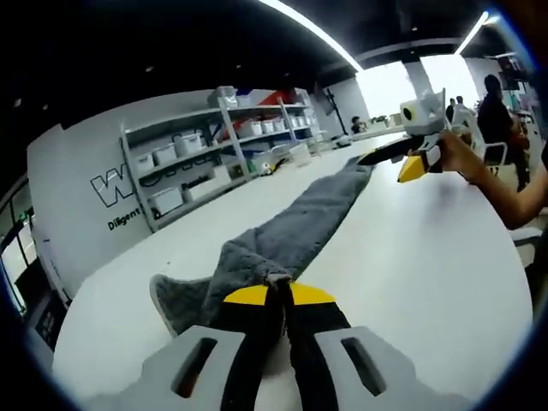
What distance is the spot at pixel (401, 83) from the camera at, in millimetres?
Approx. 3502 millimetres.

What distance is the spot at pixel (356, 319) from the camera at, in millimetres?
Approx. 118 millimetres.

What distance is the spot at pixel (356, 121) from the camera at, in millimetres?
Approx. 4202 millimetres.

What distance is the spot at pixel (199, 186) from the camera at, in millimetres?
Approx. 2294 millimetres.

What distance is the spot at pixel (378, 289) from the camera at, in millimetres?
Approx. 137 millimetres.

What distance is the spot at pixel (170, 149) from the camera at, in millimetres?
Approx. 1950 millimetres.

